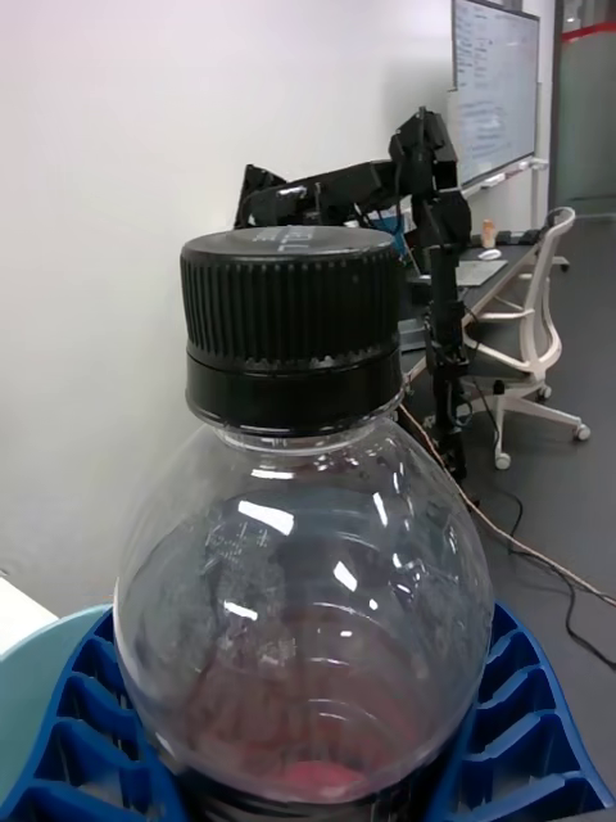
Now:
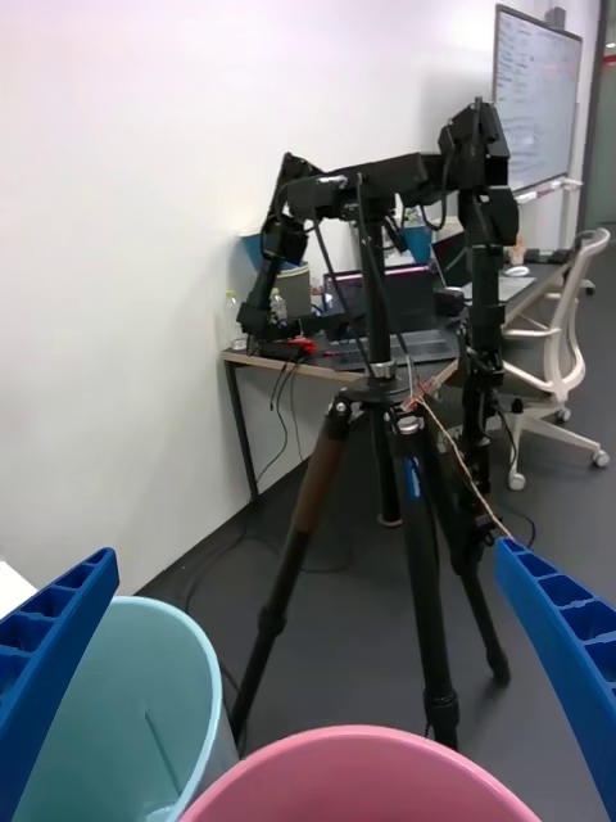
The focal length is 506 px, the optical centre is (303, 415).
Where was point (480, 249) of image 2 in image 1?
[435, 249]
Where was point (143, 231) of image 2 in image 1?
[116, 242]
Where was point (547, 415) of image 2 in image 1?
[528, 394]
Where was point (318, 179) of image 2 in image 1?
[279, 190]
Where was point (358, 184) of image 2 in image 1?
[317, 194]
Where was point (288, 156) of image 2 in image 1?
[249, 167]
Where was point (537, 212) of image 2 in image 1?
[506, 193]
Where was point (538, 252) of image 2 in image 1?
[509, 234]
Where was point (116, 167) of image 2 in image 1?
[84, 180]
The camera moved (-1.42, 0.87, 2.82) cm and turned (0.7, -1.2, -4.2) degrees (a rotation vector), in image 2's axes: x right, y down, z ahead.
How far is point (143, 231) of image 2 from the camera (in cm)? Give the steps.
In image 1: (116, 242)
Lens distortion: small
With the camera's turn undone = (116, 242) rotated by (-0.7, 1.2, 4.2) degrees = (141, 237)
Parallax in y = 237 − 231 = 6 px, too small to triangulate
Depth ≈ 148.7 cm
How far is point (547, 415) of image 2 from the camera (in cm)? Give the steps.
In image 1: (528, 394)
Lens distortion: small
With the camera's turn undone = (528, 394) rotated by (-0.7, 1.2, 4.2) degrees = (541, 417)
Parallax in x = 541 − 547 = -6 px, too small to triangulate
Depth ≈ 241.7 cm
